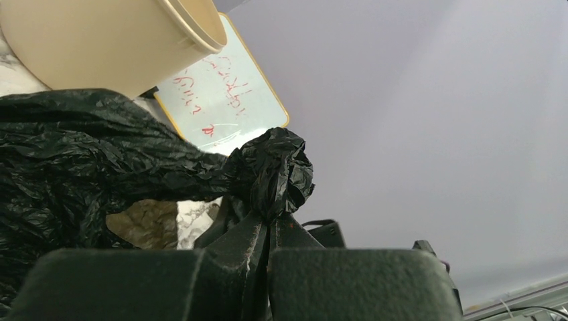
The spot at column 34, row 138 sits 201mm from the camera.
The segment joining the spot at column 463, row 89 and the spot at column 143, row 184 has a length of 799mm.
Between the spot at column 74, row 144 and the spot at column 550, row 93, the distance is 947mm.
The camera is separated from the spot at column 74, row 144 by 204mm.
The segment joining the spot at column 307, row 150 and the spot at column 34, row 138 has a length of 680mm.
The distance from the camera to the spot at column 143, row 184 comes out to 211mm.
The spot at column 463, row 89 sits 741mm from the camera.
